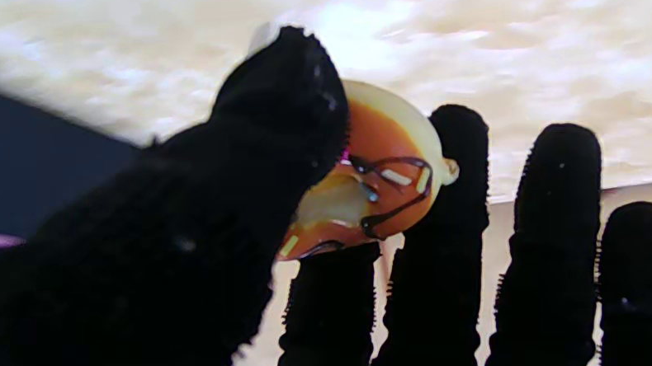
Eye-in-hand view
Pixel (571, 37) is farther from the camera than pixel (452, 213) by 8.3 cm.
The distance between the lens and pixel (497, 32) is 19.3 cm.
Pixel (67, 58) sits 24.0 cm from the camera.
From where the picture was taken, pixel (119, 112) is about 29.1 cm away.
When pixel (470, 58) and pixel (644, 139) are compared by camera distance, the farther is pixel (644, 139).
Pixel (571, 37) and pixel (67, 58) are 23.3 cm apart.
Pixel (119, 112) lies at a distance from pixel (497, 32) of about 21.7 cm.
